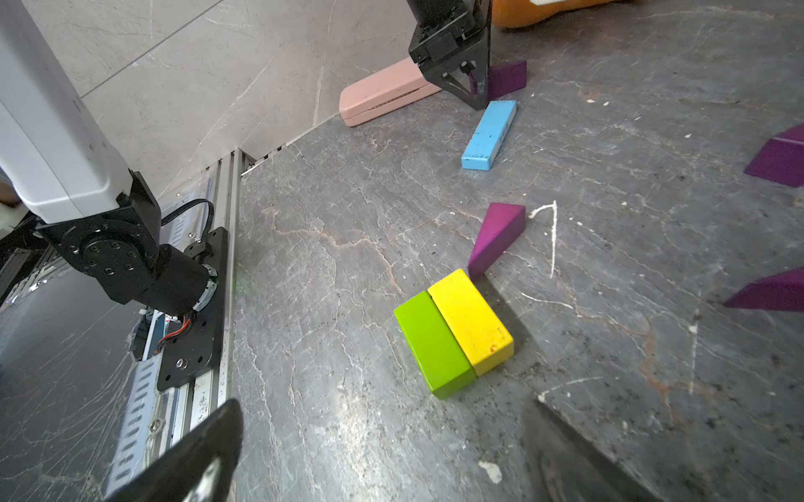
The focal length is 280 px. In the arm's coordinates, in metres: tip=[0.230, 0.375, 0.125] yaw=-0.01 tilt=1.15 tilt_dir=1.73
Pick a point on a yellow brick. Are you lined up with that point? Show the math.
Yellow brick: pixel (472, 319)
Going straight down, the gripper lands at: (448, 445)
Gap right in the image ≈ 0.029 m
Gap up in the image ≈ 0.061 m
Image right, in the arm's axes = (cos(yaw), sin(yaw)) = (cos(-0.01), sin(-0.01)) = (1.000, -0.010)
Image up, in the arm's axes = (-sin(yaw), cos(yaw)) = (0.010, 1.000)
Move = gap right × image right + gap up × image up = 0.029 × (1.000, -0.010) + 0.061 × (0.010, 1.000) = (0.030, 0.061) m
New position = tip + move = (0.230, 0.375) + (0.030, 0.061) = (0.260, 0.436) m
Length of the move = √(0.030² + 0.061²) = 0.068 m
Lined up (within 0.02 m)? 0.068 ≥ 0.02, so no
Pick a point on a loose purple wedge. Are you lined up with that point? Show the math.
Loose purple wedge: pixel (496, 237)
Going straight down, the gripper lands at: (448, 445)
Gap right in the image ≈ 0.056 m
Gap up in the image ≈ 0.119 m
Image right, in the arm's axes = (cos(yaw), sin(yaw)) = (cos(-0.01), sin(-0.01)) = (1.000, -0.010)
Image up, in the arm's axes = (-sin(yaw), cos(yaw)) = (0.010, 1.000)
Move = gap right × image right + gap up × image up = 0.056 × (1.000, -0.010) + 0.119 × (0.010, 1.000) = (0.057, 0.118) m
New position = tip + move = (0.230, 0.375) + (0.057, 0.118) = (0.287, 0.493) m
Length of the move = √(0.057² + 0.118²) = 0.131 m
Lined up (within 0.02 m)? 0.131 ≥ 0.02, so no
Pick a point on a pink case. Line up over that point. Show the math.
Pink case: pixel (382, 95)
Going straight down, the gripper lands at: (448, 445)
Gap right in the image ≈ -0.040 m
Gap up in the image ≈ 0.384 m
Image right, in the arm's axes = (cos(yaw), sin(yaw)) = (cos(-0.01), sin(-0.01)) = (1.000, -0.010)
Image up, in the arm's axes = (-sin(yaw), cos(yaw)) = (0.010, 1.000)
Move = gap right × image right + gap up × image up = -0.040 × (1.000, -0.010) + 0.384 × (0.010, 1.000) = (-0.036, 0.384) m
New position = tip + move = (0.230, 0.375) + (-0.036, 0.384) = (0.194, 0.759) m
Length of the move = √((-0.036)² + 0.384²) = 0.386 m
Lined up before moving (within 0.02 m)? 0.386 ≥ 0.02, so no
